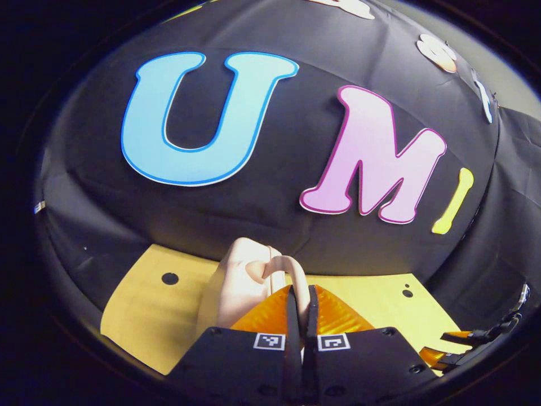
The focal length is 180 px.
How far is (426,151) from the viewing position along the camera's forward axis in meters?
0.300

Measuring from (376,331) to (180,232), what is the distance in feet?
1.542

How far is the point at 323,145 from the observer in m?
0.303

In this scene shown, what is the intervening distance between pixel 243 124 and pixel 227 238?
0.975ft

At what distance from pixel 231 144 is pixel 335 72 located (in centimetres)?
23.6

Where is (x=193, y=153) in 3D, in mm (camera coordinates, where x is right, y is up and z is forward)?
(-145, 99, 301)

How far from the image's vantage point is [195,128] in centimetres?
27.9

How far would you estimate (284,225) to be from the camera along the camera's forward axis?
410mm

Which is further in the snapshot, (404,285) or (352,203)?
(404,285)

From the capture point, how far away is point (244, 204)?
0.373 meters

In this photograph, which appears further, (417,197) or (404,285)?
(404,285)

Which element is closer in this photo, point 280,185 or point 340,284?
point 280,185

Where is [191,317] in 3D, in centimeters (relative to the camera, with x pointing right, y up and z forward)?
(-21.0, -29.8, 32.2)

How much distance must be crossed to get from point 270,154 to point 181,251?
409 mm

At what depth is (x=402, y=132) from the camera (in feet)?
0.939

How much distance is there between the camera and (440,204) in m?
0.388

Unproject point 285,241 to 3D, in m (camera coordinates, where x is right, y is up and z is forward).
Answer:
(0.036, -0.108, 0.441)

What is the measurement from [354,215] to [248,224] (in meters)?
0.246

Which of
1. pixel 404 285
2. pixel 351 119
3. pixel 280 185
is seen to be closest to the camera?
pixel 351 119

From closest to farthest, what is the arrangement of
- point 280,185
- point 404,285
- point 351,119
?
point 351,119 → point 280,185 → point 404,285

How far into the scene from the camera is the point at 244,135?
0.289 m

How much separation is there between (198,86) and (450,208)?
0.807m

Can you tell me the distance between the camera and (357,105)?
0.844 ft
